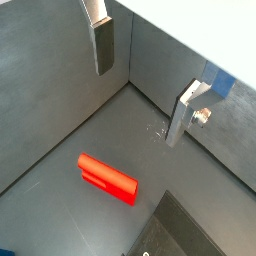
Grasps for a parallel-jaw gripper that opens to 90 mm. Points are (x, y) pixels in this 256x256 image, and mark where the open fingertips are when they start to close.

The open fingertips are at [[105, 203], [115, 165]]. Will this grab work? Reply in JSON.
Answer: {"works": true}

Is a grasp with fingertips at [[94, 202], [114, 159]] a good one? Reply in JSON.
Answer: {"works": true}

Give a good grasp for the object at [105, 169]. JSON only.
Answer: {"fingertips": [[101, 205], [116, 161]]}

